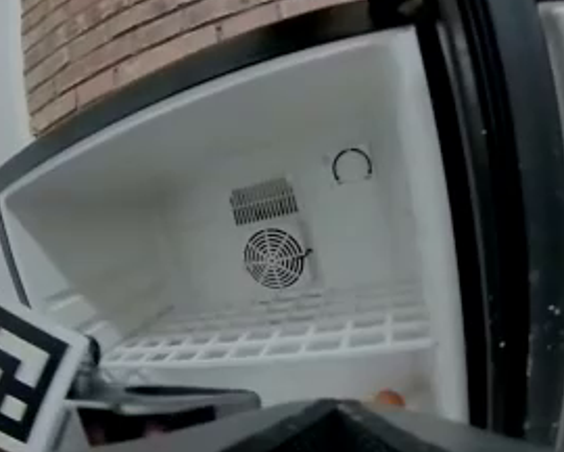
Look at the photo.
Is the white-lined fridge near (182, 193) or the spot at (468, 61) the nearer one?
the spot at (468, 61)

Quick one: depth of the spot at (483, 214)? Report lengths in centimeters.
~11.2 centimeters

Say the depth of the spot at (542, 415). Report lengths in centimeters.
~10.0 centimeters

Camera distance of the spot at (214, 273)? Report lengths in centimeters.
~45.1 centimeters

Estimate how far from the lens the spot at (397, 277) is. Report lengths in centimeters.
~36.8 centimeters

